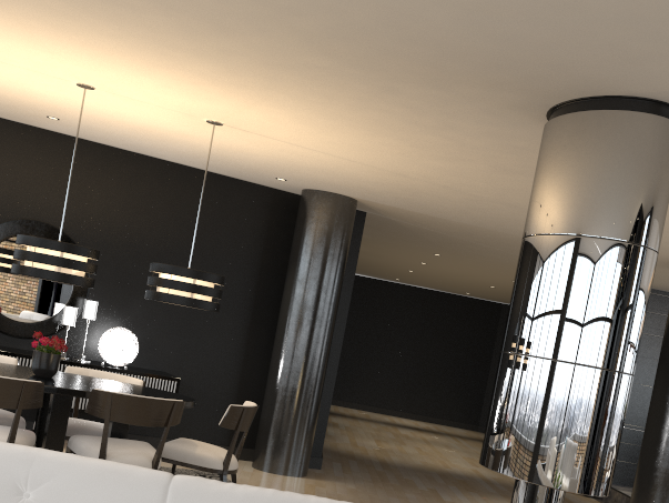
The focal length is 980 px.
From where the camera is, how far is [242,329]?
9.81m

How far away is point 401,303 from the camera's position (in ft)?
66.6

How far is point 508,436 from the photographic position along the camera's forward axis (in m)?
4.67

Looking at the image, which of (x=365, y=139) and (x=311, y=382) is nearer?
(x=365, y=139)

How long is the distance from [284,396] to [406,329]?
11.1 metres

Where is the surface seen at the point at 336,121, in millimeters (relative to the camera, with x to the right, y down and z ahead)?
(19, -808, 6387)

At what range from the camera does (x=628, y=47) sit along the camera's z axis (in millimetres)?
3968

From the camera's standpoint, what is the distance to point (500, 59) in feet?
14.6

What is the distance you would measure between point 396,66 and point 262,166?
396 cm

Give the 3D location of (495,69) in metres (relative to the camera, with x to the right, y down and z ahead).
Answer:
(0.74, -0.82, 4.62)

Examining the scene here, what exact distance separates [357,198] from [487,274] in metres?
5.64

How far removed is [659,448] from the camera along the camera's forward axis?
9.23 metres

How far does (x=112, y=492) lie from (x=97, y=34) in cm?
288

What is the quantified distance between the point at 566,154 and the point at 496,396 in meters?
1.23

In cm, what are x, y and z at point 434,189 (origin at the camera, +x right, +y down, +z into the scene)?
(82, -50, 815)

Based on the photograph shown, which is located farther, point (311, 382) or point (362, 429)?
point (362, 429)

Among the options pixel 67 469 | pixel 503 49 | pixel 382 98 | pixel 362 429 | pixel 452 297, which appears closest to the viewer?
pixel 67 469

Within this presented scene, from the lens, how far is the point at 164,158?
31.0 feet

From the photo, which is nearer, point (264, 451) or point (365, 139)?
point (365, 139)

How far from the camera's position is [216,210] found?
9724 millimetres

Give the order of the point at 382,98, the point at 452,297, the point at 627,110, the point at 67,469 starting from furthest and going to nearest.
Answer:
the point at 452,297 → the point at 382,98 → the point at 627,110 → the point at 67,469

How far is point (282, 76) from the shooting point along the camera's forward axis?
18.2 feet

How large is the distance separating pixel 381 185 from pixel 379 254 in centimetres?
640
